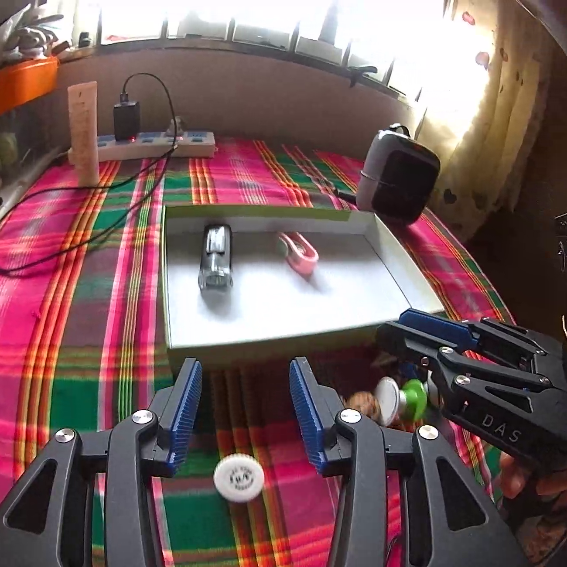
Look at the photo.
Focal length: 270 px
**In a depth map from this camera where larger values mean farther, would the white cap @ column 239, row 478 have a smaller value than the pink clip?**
yes

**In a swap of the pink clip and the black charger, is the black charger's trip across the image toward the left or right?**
right

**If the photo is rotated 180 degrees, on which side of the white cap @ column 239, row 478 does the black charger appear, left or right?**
right

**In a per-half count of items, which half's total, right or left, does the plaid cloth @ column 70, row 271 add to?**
left

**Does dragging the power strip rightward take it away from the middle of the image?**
no

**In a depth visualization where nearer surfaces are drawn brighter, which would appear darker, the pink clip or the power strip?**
the power strip

